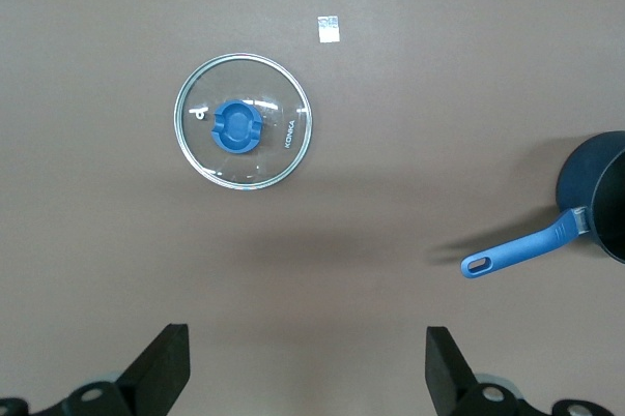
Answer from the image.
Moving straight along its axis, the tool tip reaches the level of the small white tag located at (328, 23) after 35.1 cm.
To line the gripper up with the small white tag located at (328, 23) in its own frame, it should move 0.1 cm to the right and 22.9 cm up.
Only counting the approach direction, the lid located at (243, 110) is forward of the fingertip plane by 31.1 cm.
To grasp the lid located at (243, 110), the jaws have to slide left.
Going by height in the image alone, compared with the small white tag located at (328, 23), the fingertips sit lower.
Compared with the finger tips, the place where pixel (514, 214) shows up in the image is higher.
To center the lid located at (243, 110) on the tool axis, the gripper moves 9.6 cm to the left and 11.9 cm up.
